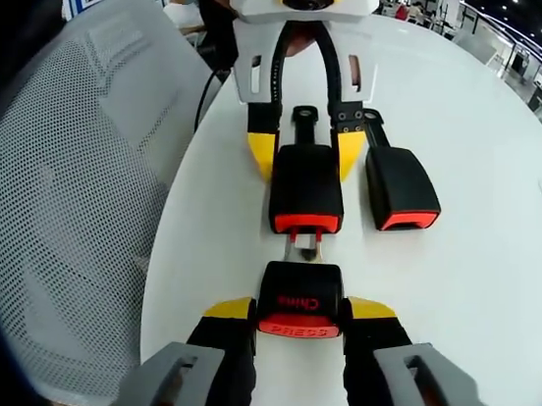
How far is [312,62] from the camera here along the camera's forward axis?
0.316m

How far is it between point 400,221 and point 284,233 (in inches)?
3.38

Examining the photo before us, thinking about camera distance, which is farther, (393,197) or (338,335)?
(393,197)

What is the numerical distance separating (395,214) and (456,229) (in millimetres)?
87

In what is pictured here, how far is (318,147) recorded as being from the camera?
16.0cm

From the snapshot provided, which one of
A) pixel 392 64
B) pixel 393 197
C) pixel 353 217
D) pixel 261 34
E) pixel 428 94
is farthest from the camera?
pixel 392 64

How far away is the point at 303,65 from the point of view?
0.310 meters

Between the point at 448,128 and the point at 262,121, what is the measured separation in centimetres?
26.8

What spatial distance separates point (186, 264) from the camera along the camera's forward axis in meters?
0.149

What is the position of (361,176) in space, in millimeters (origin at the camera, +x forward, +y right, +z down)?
(172, 80, -25)

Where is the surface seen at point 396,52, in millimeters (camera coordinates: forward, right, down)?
(353, 303, -393)

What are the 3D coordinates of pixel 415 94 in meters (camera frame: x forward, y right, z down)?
(0.247, 0.231, -0.184)

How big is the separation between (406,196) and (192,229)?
0.552 ft

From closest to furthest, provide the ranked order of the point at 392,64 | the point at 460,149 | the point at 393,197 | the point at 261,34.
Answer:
the point at 261,34 < the point at 393,197 < the point at 460,149 < the point at 392,64

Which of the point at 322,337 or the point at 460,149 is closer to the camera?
the point at 322,337

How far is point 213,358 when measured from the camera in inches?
2.14

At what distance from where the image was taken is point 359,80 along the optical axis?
114mm

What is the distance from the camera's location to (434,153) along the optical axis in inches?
7.11

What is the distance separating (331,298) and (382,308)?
3.3cm

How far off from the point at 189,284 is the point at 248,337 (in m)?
0.085

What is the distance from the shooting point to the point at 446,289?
4.32 inches

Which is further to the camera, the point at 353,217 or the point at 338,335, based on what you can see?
the point at 353,217

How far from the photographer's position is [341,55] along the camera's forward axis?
0.342 feet
